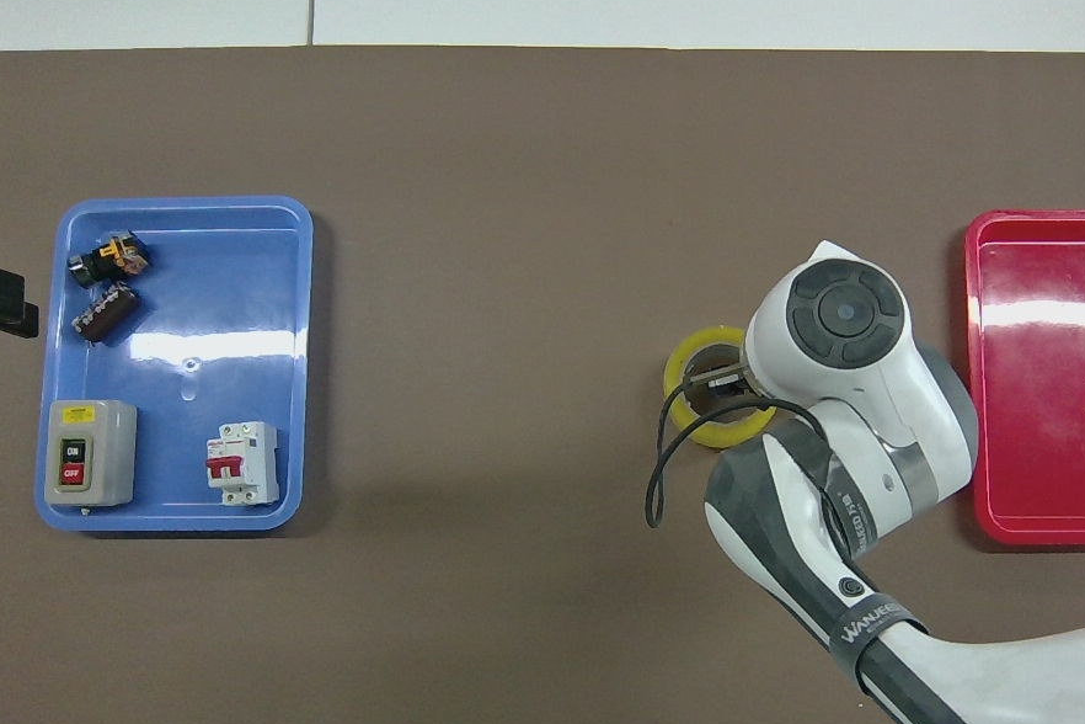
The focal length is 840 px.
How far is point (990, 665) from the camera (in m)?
0.419
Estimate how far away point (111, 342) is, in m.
0.856
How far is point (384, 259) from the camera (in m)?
0.878
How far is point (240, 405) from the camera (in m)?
0.849
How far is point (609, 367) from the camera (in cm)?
86.1
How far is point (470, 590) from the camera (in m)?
0.840
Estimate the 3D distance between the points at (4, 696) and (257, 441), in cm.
35.5
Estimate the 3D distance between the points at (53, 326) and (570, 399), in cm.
52.4
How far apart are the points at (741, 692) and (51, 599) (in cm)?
69.2
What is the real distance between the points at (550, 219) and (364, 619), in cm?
44.7
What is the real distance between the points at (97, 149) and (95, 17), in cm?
15.6
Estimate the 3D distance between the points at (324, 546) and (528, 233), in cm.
37.8
